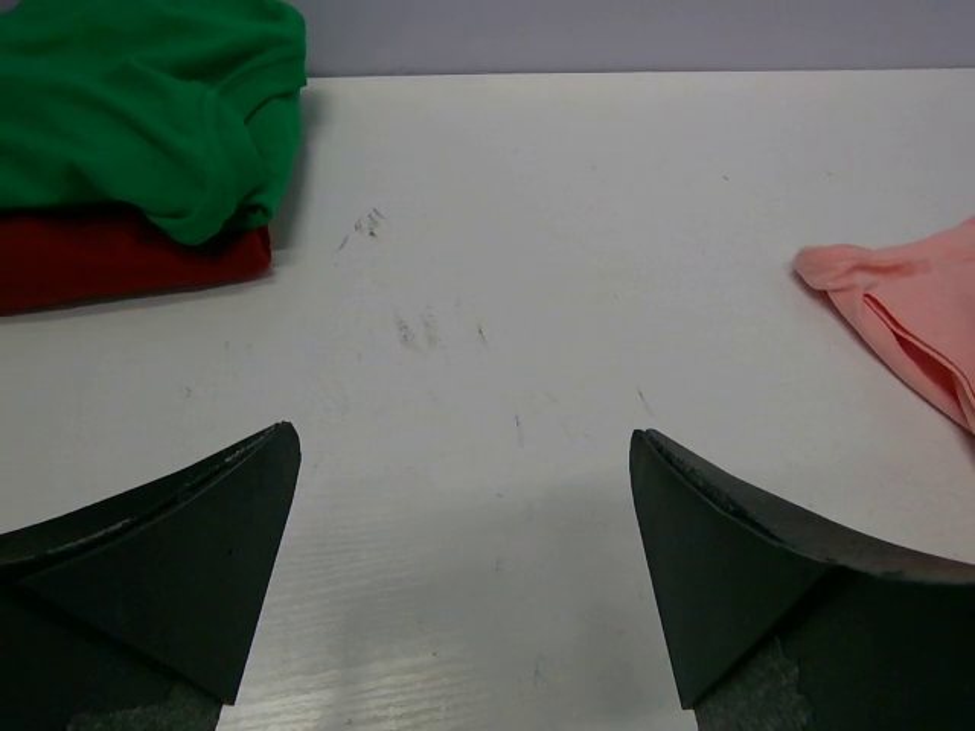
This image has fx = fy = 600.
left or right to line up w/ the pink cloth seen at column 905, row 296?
right
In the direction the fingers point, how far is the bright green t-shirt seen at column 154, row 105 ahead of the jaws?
approximately 20.1 cm
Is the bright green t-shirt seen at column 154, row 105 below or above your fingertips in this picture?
above
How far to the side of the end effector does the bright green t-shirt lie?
left 15.9 cm
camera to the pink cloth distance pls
approximately 32.8 cm
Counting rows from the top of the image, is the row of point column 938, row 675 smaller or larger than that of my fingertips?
larger
